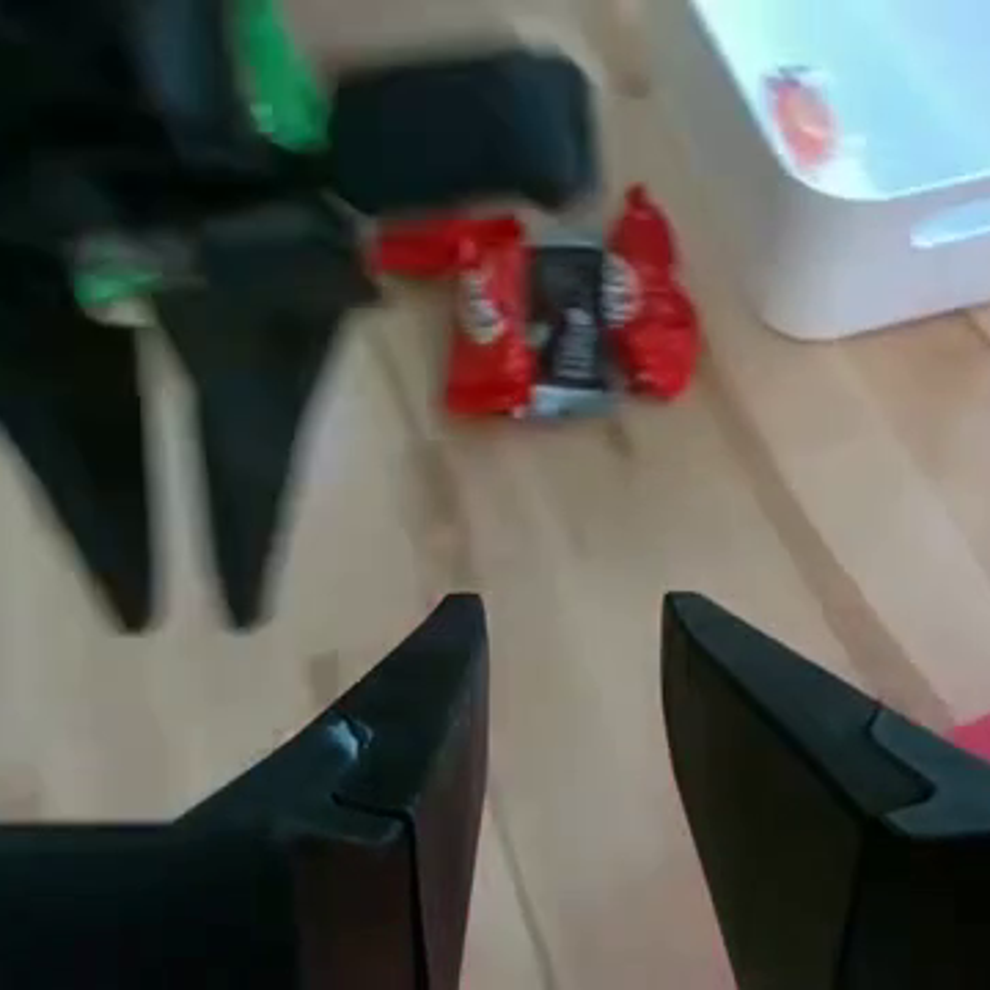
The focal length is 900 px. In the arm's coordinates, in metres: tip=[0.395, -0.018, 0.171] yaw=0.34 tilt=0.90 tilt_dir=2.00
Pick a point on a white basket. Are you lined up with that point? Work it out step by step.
White basket: at (969, 136)
Going straight down, the gripper lands at: (610, 855)
Error right in the picture ≈ 0.164 m
Error up in the picture ≈ 0.274 m
Picture right, in the arm's axes = (cos(yaw), sin(yaw)) = (cos(0.34), sin(0.34)) = (0.943, 0.333)
Picture up, in the arm's axes = (-sin(yaw), cos(yaw)) = (-0.333, 0.943)
Move = error right × picture right + error up × picture up = 0.164 × (0.943, 0.333) + 0.274 × (-0.333, 0.943) = (0.063, 0.313) m
Target = tip + move = (0.395, -0.018) + (0.063, 0.313) = (0.458, 0.295) m
Length of the move = √(0.063² + 0.313²) = 0.319 m
Lined up (within 0.02 m)? 0.319 ≥ 0.02, so no
